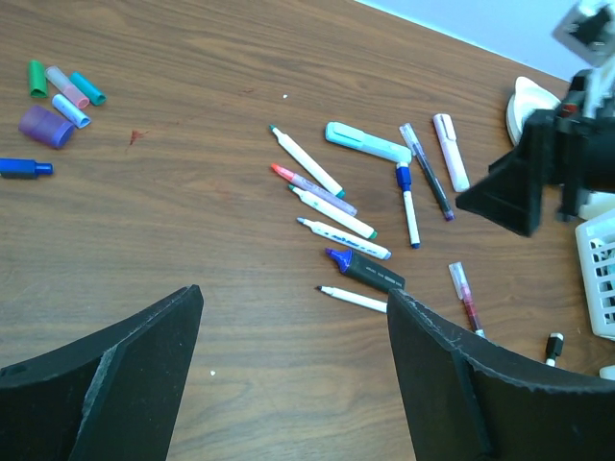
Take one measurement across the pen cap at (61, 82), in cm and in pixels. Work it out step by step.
Real size ≈ 4.4 cm
Opposite edges: (47, 68), (85, 106)
Size in the image = √((85 - 47)² + (106 - 68)²) = 54 px
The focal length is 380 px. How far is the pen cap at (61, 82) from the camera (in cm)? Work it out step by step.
Distance from the camera = focal length · real size / size in the image = 380 · 4.4 / 54 = 31.0 cm
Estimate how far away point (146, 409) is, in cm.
9.8
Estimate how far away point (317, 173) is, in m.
0.411
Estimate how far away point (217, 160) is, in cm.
37.5
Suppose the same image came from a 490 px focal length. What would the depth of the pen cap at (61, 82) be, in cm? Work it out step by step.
Distance from the camera = focal length · real size / size in the image = 490 · 4.4 / 54 = 39.9 cm
